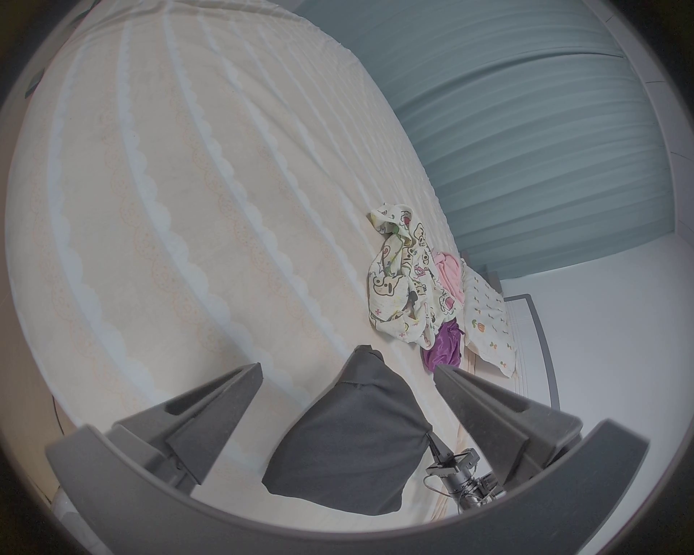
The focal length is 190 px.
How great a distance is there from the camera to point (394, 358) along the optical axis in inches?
11.89

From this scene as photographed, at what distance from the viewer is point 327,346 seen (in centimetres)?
20.4

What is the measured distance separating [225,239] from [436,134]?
1575 millimetres

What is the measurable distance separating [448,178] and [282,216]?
1.49 meters

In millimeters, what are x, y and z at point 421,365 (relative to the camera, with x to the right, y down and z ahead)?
(168, 198, 380)

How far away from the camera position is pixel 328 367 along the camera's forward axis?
0.20m

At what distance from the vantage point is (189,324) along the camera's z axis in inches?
4.33

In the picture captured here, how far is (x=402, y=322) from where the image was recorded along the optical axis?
244 mm

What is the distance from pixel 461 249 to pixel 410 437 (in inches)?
64.38

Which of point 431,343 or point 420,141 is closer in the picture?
point 431,343

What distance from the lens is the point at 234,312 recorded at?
0.456ft

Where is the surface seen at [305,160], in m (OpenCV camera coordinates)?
(-0.057, -0.164, 0.236)

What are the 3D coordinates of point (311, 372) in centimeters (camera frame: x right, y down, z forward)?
(-3.7, 9.8, 18.0)

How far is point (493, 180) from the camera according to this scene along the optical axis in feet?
3.44

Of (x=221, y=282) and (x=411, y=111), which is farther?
(x=411, y=111)

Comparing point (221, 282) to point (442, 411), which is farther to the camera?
point (442, 411)

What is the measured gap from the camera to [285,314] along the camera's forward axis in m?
0.17

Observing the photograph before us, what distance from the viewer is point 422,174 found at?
892mm

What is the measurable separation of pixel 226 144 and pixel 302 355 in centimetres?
23.5

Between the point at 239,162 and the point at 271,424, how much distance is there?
256 millimetres

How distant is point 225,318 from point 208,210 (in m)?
0.09

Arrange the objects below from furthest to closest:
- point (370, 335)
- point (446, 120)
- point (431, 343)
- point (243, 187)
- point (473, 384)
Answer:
point (446, 120)
point (431, 343)
point (370, 335)
point (243, 187)
point (473, 384)

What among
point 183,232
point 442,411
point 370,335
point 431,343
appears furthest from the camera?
point 442,411
